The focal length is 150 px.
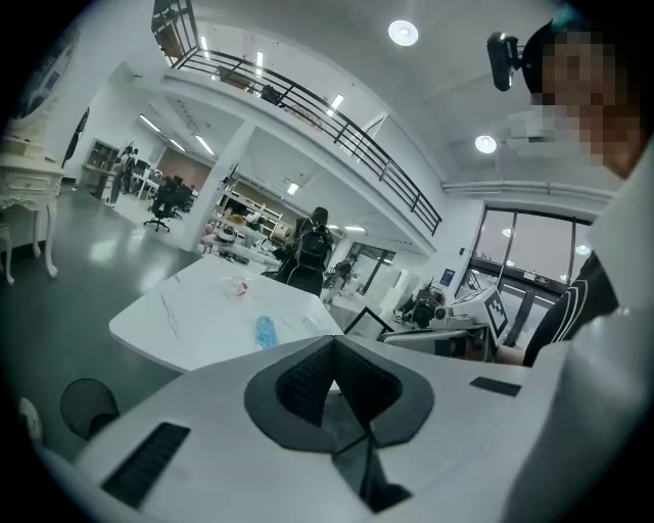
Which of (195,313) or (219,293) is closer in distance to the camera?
(195,313)

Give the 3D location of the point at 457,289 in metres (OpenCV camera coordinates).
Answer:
(3.305, 0.755, 3.347)

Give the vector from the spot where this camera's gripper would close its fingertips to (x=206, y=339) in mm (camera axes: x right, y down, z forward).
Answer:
(-283, 123, 158)

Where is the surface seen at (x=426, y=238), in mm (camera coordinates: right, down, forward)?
(2576, -599, 3749)

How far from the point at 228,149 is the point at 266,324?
2.777 m

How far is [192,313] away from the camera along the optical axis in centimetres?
30.9

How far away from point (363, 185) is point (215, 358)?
321.1cm

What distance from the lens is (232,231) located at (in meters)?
2.394

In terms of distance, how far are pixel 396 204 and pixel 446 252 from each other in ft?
7.019

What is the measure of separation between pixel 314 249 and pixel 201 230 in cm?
212.8

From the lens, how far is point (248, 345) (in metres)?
0.329

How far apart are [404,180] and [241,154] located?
11.789 ft

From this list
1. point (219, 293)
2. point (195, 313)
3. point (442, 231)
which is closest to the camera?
point (195, 313)

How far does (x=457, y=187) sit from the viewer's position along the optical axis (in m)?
3.696

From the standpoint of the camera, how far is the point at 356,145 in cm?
276.3

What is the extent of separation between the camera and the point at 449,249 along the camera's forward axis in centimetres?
372.0

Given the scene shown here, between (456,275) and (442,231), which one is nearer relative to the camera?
(456,275)

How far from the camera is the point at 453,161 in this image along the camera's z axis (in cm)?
345.8

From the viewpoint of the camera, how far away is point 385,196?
298.1 centimetres

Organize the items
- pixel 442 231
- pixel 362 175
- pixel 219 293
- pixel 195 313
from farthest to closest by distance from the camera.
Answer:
pixel 442 231 → pixel 362 175 → pixel 219 293 → pixel 195 313

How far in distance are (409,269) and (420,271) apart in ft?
1.296

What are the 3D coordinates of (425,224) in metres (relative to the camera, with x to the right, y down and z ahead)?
(2.707, -1.045, 3.953)

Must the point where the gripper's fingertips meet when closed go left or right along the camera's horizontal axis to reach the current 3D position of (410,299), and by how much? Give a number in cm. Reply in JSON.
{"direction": "right", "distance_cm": 206.6}

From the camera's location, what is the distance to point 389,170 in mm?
3203

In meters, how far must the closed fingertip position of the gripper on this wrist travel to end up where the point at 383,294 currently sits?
4.801

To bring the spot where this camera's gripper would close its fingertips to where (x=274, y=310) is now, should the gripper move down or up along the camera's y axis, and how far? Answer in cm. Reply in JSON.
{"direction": "down", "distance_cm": 14.0}

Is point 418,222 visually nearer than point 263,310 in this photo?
No
